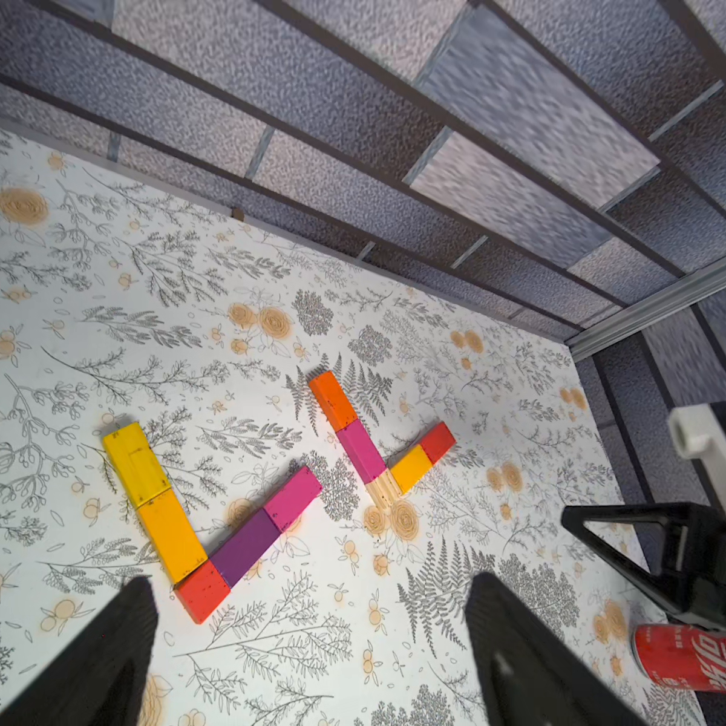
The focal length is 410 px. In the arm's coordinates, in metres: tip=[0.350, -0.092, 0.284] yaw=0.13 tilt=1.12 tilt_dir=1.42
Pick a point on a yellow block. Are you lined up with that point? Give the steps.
Yellow block: at (162, 515)
Spot straight below the gripper: (125, 627)
Gap right in the image ≈ 0.009 m
Gap up in the image ≈ 0.069 m
Image right, in the arm's axes = (cos(yaw), sin(yaw)) = (cos(0.13), sin(0.13)) = (0.992, 0.130)
Image up, in the arm's axes = (-sin(yaw), cos(yaw)) = (-0.130, 0.992)
Move = gap right · image right + gap up · image up = 0.009 · (0.992, 0.130) + 0.069 · (-0.130, 0.992) = (0.000, 0.070) m
Goal = tip + move = (0.350, -0.092) + (0.000, 0.070) = (0.350, -0.022) m
Distance to move = √(0.000² + 0.070²) = 0.070 m
Lined up (within 0.02 m)? 0.070 ≥ 0.02, so no
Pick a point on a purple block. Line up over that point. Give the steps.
Purple block: at (255, 538)
Spot straight below the gripper: (125, 627)
Gap right in the image ≈ 0.088 m
Gap up in the image ≈ 0.062 m
Image right, in the arm's axes = (cos(yaw), sin(yaw)) = (cos(0.13), sin(0.13)) = (0.992, 0.130)
Image up, in the arm's axes = (-sin(yaw), cos(yaw)) = (-0.130, 0.992)
Move = gap right · image right + gap up · image up = 0.088 · (0.992, 0.130) + 0.062 · (-0.130, 0.992) = (0.079, 0.073) m
Goal = tip + move = (0.350, -0.092) + (0.079, 0.073) = (0.429, -0.019) m
Distance to move = √(0.079² + 0.073²) = 0.108 m
Lined up before moving (within 0.02 m)? 0.108 ≥ 0.02, so no
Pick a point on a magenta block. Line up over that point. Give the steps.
Magenta block: at (299, 492)
Spot straight below the gripper: (125, 627)
Gap right in the image ≈ 0.129 m
Gap up in the image ≈ 0.103 m
Image right, in the arm's axes = (cos(yaw), sin(yaw)) = (cos(0.13), sin(0.13)) = (0.992, 0.130)
Image up, in the arm's axes = (-sin(yaw), cos(yaw)) = (-0.130, 0.992)
Move = gap right · image right + gap up · image up = 0.129 · (0.992, 0.130) + 0.103 · (-0.130, 0.992) = (0.115, 0.119) m
Goal = tip + move = (0.350, -0.092) + (0.115, 0.119) = (0.465, 0.027) m
Distance to move = √(0.115² + 0.119²) = 0.165 m
Lined up before moving (within 0.02 m)? 0.165 ≥ 0.02, so no
